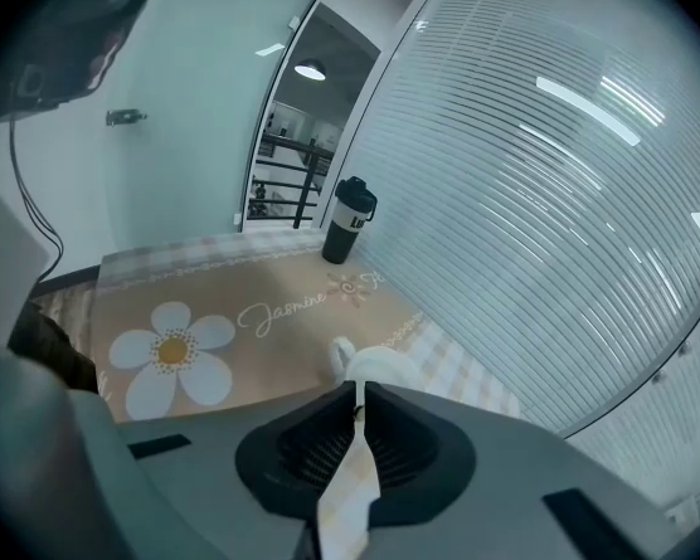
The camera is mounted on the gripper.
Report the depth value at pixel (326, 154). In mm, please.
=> Approximately 1707 mm.
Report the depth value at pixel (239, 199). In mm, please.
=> Approximately 1275 mm.
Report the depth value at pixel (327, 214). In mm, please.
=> Approximately 709 mm.
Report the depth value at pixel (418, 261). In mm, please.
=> Approximately 511 mm.
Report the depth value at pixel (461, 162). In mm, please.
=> Approximately 383 mm.
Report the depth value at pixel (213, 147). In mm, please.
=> Approximately 928 mm.
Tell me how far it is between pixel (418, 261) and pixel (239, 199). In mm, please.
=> It's about 1392 mm.
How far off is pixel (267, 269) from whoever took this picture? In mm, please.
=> Approximately 386 mm.
